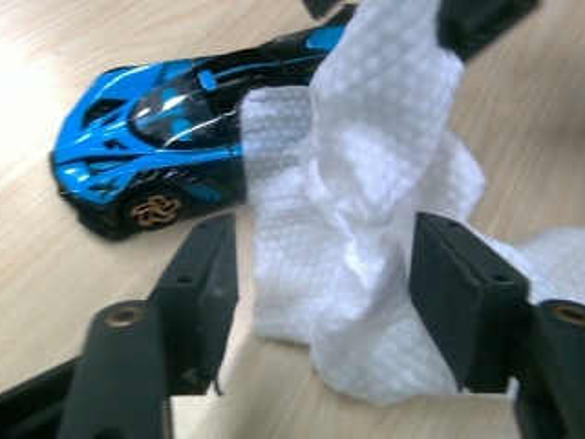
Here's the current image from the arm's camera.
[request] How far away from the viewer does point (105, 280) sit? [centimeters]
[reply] 13.5
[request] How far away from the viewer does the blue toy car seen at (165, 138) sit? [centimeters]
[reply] 14.2
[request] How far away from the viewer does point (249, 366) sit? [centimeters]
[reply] 12.2
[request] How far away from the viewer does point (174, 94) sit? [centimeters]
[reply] 15.4
